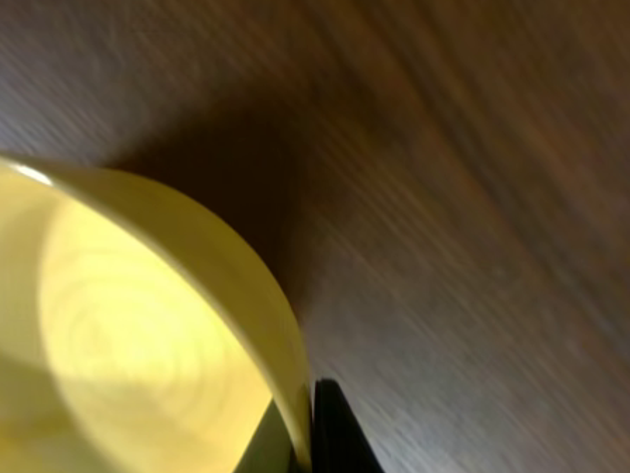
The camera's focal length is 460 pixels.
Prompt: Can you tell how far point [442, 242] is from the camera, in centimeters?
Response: About 11.9 cm from the camera.

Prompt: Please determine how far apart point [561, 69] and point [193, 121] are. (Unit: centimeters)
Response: Just about 8.8 cm.

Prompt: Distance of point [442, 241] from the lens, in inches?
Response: That's 4.7 in.

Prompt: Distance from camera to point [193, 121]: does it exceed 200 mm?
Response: Nope.

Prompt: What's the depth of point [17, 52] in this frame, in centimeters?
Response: Close to 11.3 cm.

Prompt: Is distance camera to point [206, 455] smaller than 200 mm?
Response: Yep.

